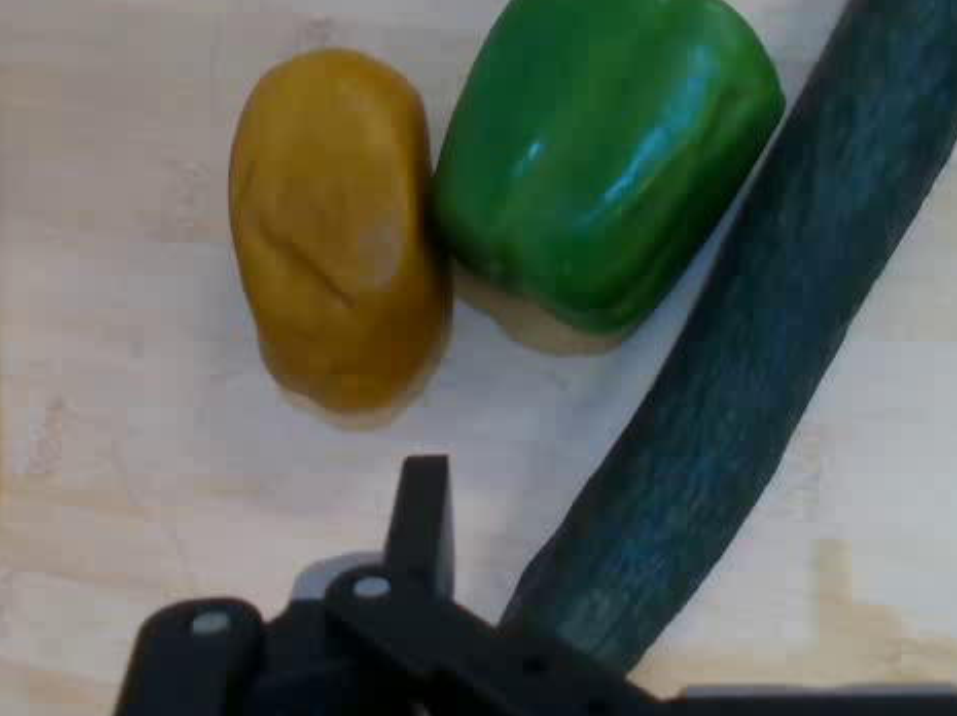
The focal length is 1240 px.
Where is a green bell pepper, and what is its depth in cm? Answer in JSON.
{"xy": [620, 110], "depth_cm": 26.7}
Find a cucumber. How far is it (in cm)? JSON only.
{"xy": [844, 182], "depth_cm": 28.4}
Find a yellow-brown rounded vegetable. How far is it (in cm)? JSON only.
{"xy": [346, 274], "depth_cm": 27.7}
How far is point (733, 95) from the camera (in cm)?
27.1
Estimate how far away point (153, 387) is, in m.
0.34
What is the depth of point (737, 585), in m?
0.31
